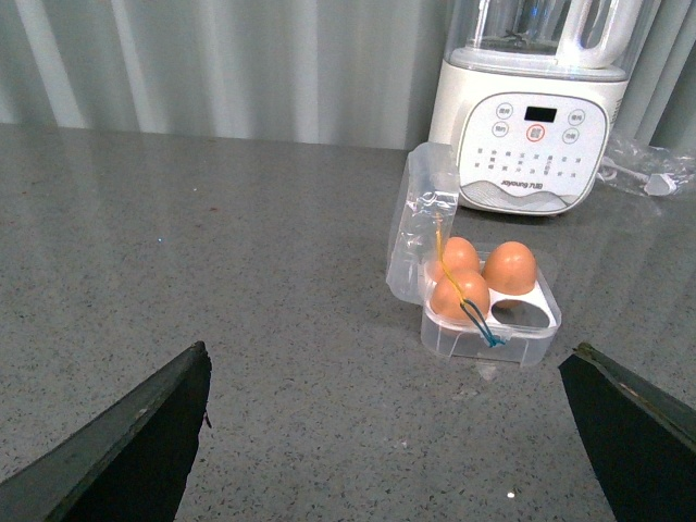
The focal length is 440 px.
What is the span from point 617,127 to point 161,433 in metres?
0.842

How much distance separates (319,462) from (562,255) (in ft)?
1.198

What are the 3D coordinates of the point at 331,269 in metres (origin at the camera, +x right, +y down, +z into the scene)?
(-0.016, 0.001, 0.426)

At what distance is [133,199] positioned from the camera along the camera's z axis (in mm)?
542

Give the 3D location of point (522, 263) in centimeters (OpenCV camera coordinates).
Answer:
(14.0, -0.3, 34.5)

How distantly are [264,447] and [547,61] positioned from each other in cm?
48.3

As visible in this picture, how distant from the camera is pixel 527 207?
0.513 m

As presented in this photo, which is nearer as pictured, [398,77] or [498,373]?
[498,373]

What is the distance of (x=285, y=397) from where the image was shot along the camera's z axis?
291 millimetres

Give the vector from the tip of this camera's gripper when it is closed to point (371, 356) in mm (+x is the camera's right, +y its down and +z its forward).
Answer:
(9, 45, 225)

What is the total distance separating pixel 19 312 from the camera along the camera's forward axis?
1.151ft

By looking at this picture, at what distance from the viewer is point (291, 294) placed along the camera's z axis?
1.280 ft

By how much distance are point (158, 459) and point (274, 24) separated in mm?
745

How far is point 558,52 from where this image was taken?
0.487 metres

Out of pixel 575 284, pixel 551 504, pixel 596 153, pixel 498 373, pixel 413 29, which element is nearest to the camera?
pixel 551 504

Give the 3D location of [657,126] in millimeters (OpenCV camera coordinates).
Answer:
(523, -238, 726)

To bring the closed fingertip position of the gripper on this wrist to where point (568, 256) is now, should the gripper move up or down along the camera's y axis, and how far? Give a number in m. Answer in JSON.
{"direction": "up", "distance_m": 0.034}

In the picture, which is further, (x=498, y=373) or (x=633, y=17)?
(x=633, y=17)

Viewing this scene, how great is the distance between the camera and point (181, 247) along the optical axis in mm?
450

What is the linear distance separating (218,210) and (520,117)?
0.360m

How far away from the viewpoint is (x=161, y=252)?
440 millimetres

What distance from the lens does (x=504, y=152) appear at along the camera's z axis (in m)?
0.483

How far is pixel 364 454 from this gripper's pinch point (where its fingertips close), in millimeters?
180

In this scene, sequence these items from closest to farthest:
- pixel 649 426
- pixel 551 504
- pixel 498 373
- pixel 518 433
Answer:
1. pixel 649 426
2. pixel 551 504
3. pixel 518 433
4. pixel 498 373

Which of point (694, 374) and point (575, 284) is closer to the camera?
point (694, 374)

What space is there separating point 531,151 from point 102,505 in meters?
0.506

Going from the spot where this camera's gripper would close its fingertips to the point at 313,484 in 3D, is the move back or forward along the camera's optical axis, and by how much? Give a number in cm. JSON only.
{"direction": "forward", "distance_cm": 13.9}
